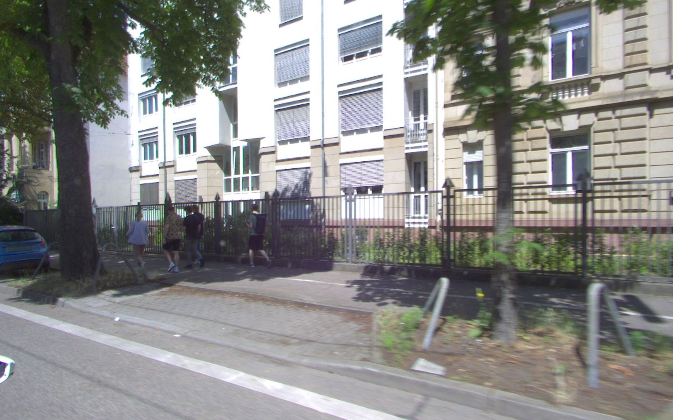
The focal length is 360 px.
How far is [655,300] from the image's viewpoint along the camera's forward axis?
601 centimetres

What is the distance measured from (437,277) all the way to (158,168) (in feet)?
70.8

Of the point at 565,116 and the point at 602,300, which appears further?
the point at 602,300

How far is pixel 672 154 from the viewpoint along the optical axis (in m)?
10.7

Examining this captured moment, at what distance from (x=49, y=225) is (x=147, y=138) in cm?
826

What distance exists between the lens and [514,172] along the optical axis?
3797 mm

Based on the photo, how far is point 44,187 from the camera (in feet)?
99.7

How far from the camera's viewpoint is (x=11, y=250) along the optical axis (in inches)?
390

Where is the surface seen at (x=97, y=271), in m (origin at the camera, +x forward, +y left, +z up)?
(8.36, 5.61, -1.38)

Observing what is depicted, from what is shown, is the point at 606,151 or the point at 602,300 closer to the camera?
the point at 602,300

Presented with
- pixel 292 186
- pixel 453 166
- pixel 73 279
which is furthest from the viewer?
pixel 292 186

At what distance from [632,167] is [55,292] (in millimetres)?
15386

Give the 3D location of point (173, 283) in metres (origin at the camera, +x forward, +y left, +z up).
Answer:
(8.33, 3.80, -1.65)

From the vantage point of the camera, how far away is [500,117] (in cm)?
387

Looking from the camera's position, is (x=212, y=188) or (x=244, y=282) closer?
(x=244, y=282)

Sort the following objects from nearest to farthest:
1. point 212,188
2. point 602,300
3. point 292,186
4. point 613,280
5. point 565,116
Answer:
point 565,116 < point 602,300 < point 613,280 < point 292,186 < point 212,188

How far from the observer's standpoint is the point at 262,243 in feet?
34.1

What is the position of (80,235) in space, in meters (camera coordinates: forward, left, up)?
(8.18, 5.85, -0.57)

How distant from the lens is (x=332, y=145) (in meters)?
16.7

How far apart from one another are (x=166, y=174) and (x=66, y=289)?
55.1 ft

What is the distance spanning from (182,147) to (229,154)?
5976mm

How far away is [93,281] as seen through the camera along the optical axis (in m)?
7.73

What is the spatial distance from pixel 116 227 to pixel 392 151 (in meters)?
12.1
